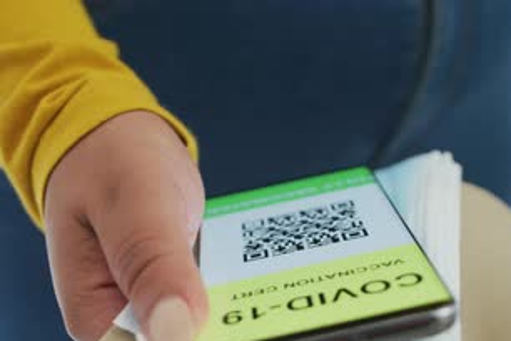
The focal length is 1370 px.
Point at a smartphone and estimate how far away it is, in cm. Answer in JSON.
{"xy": [313, 274], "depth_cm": 44.5}
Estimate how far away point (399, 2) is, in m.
0.621
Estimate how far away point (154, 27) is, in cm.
60.2
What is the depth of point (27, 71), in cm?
53.1
